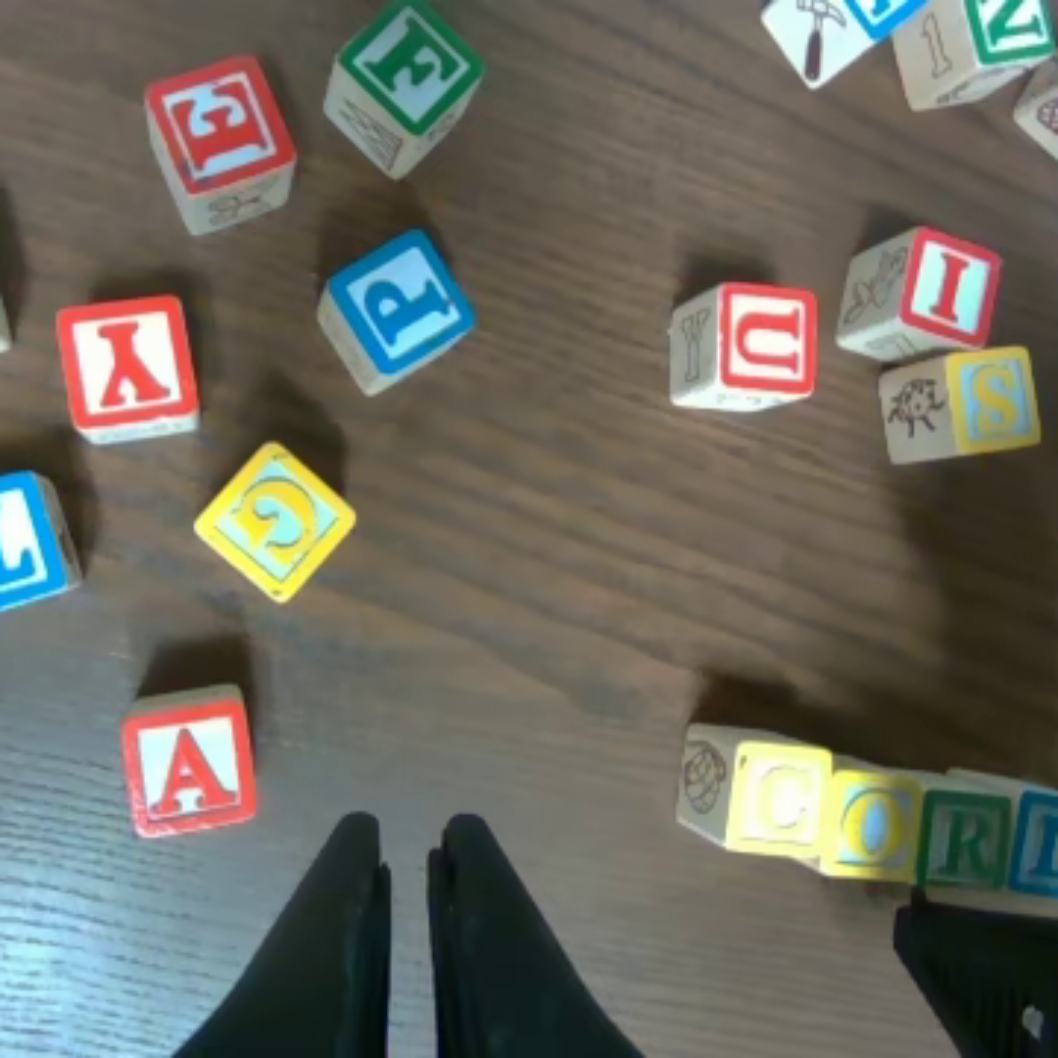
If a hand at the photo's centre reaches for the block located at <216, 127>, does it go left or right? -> left
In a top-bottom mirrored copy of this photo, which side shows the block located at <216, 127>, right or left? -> left
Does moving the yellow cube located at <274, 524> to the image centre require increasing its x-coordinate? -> yes
